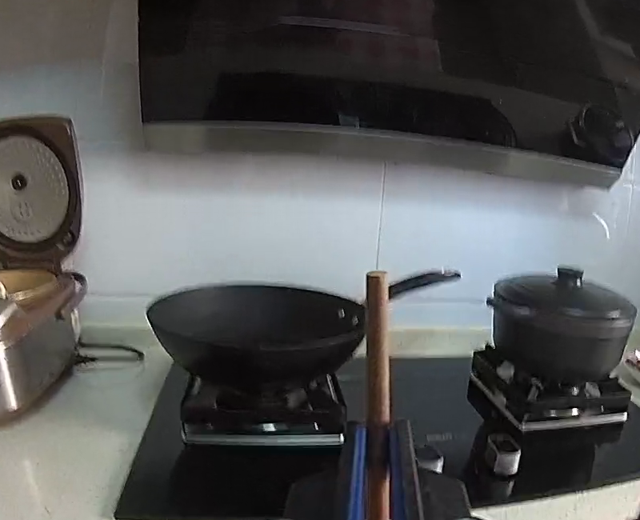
(1) whether the spot at (278,97) is farther from the viewer than the spot at (221,482)
(Y/N)
Solution: Y
(2) Find the distance between the spot at (580,10) and the camera. Reply in plain English.
Solution: The distance between the lens and the spot at (580,10) is 64.7 centimetres.
(3) Find the distance between the spot at (577,353) and the camera. Reply in plain English.
Solution: Looking through the camera, the spot at (577,353) is about 61.6 centimetres away.
(4) Depth check: is the spot at (508,125) in front of the spot at (191,395) from the camera's point of view? (Y/N)
Solution: N
(5) distance from camera to the spot at (256,114)? Reply in plain English.
Solution: The spot at (256,114) lies at roughly 76.7 centimetres from the camera.
